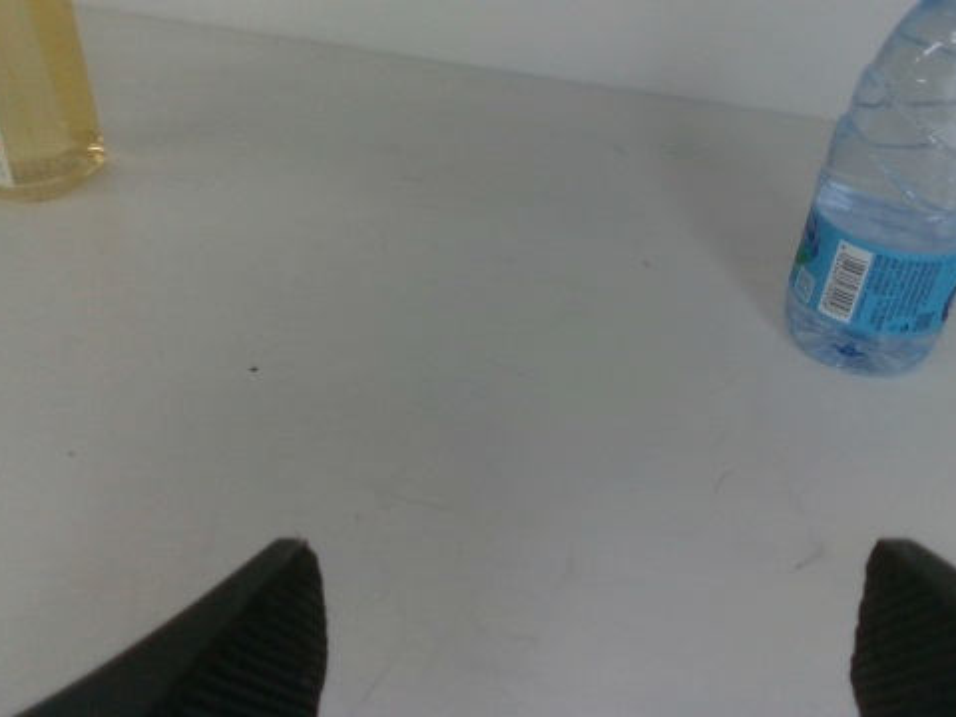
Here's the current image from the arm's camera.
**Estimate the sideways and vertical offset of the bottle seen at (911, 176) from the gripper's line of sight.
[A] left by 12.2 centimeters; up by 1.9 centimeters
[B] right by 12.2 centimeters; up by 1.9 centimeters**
B

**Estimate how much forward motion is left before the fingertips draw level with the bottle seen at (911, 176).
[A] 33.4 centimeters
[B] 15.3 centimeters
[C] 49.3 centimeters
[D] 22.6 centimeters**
D

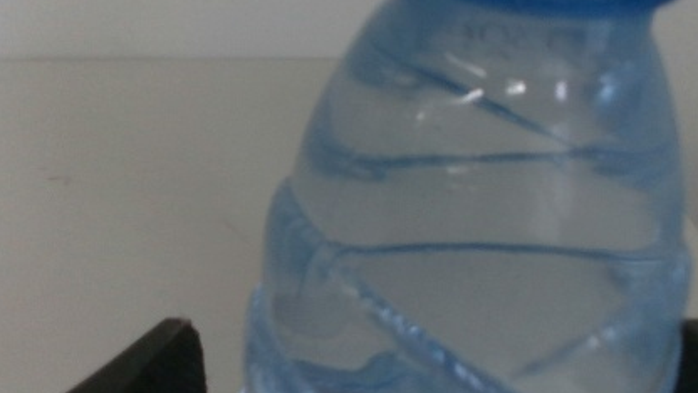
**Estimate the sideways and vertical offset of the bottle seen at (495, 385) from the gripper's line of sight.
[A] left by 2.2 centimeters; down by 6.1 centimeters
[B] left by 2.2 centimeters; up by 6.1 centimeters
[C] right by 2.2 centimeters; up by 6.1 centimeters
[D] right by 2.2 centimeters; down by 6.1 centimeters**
D

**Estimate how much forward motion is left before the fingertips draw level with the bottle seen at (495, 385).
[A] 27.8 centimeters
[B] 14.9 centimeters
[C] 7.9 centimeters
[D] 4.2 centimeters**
C

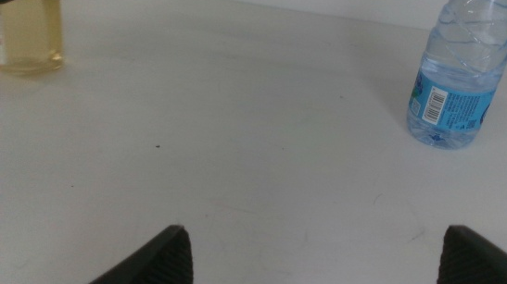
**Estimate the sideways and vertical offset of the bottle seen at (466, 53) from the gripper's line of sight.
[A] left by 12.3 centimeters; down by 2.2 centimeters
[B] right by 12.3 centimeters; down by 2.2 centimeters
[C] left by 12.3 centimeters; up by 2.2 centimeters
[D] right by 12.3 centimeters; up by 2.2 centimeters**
D

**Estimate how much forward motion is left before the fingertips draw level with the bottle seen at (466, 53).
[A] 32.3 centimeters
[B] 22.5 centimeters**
B

